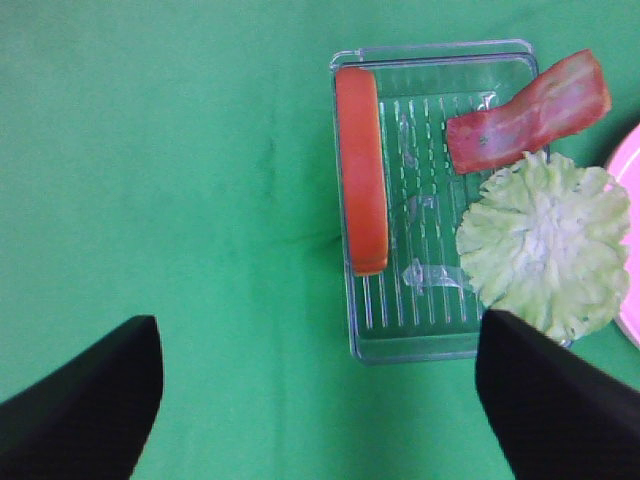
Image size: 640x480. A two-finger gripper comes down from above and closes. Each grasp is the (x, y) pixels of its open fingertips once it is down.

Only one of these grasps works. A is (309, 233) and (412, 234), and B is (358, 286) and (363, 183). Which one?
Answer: A

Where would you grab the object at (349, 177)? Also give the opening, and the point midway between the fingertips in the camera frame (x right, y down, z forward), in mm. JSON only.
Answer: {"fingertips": [[311, 180], [396, 173]], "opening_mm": 43, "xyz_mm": [18, -21, 248]}

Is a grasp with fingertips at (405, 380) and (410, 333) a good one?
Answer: Yes

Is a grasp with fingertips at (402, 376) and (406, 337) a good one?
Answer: Yes

